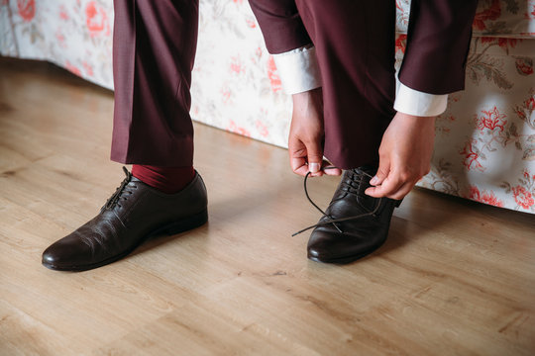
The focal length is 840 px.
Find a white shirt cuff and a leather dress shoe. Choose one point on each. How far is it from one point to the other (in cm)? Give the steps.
White shirt cuff: pixel (418, 102), depth ≈ 115.4 cm
Leather dress shoe: pixel (128, 223), depth ≈ 129.5 cm
Gap across the image ≈ 45.9 cm
Depth gap = 129.5 − 115.4 = 14.1 cm
Straight-line distance = √(gap across the image² + depth gap²) = √(45.9² + 14.1²) = 48.0 cm
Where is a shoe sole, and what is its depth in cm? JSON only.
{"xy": [158, 231], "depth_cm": 133.9}
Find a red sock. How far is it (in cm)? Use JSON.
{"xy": [164, 177], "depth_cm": 133.8}
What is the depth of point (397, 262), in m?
1.30
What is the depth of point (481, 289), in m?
1.24
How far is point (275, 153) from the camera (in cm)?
172.9
